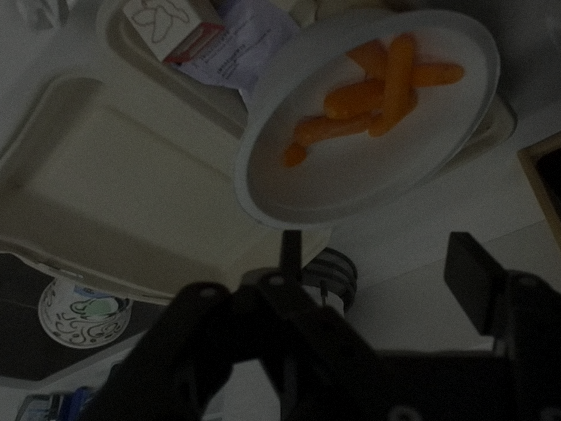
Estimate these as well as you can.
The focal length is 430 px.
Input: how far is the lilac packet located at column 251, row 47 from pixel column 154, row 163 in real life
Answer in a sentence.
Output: The distance is about 128 millimeters.
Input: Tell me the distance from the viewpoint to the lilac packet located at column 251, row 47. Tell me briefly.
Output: About 247 millimeters.
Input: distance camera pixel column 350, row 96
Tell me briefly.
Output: Estimated at 259 millimeters.
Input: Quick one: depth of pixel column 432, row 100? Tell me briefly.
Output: Depth: 266 millimeters.
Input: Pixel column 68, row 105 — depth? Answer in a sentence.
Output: It's 275 millimeters away.
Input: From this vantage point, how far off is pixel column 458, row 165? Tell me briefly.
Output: 315 millimeters.
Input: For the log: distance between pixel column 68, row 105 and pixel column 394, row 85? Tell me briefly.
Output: Around 202 millimeters.
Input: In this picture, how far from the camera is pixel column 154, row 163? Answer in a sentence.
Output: It's roughly 329 millimeters from the lens.
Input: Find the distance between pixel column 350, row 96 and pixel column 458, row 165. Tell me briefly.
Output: About 112 millimeters apart.
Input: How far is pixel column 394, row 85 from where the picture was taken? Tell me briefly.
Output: 251 millimeters or so.
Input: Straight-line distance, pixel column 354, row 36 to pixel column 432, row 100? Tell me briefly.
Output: Just about 118 millimeters.
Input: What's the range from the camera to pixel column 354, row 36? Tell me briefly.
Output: About 168 millimeters from the camera.
